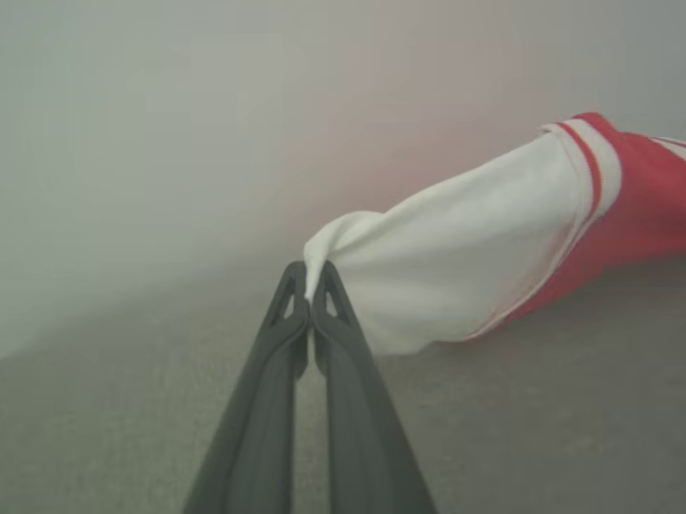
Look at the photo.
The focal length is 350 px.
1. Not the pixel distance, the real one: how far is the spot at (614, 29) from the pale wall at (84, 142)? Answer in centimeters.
It's about 60.5 centimeters.
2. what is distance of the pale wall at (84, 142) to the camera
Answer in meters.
The depth is 0.335 meters.
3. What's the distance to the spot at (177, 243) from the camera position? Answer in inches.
The depth is 16.0 inches.
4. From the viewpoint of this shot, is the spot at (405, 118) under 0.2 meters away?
no
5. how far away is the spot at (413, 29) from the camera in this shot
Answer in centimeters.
Its depth is about 35.4 centimeters.
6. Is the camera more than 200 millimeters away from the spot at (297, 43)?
yes
